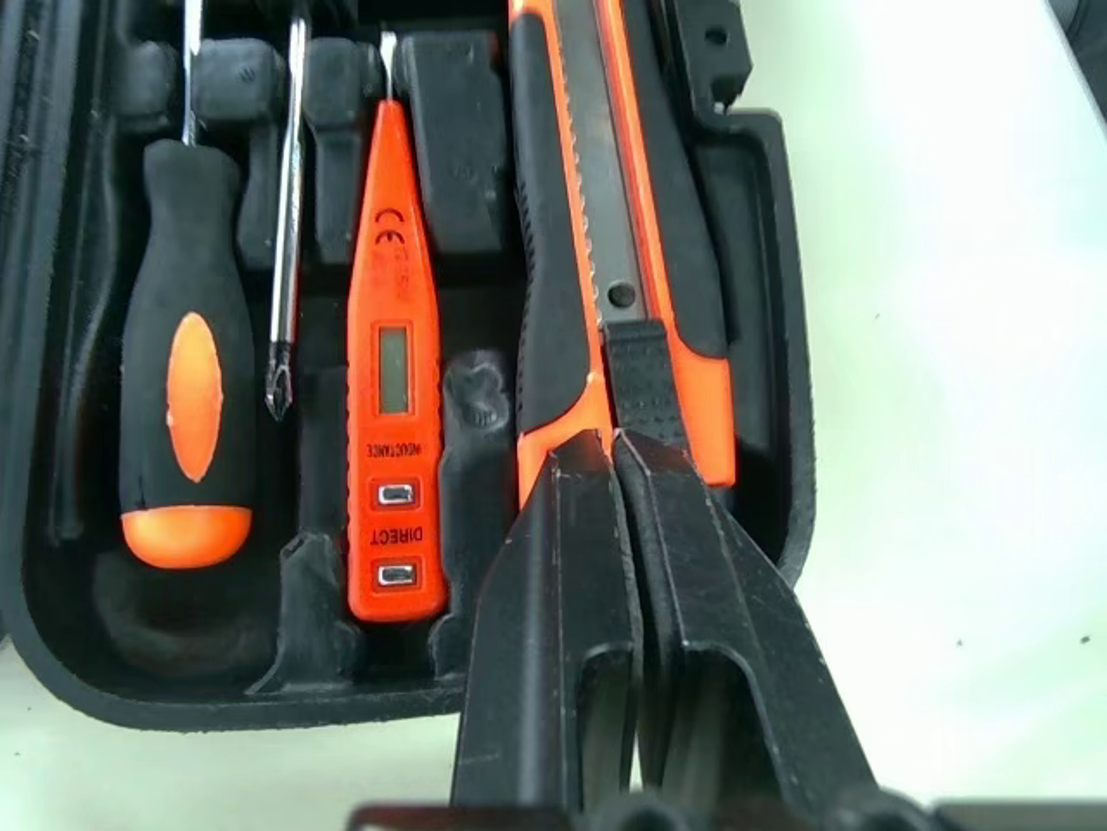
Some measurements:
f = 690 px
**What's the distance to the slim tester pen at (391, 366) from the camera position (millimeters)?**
128 mm

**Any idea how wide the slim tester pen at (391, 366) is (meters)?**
0.017 m

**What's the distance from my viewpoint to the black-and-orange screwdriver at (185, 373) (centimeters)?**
12.2 cm

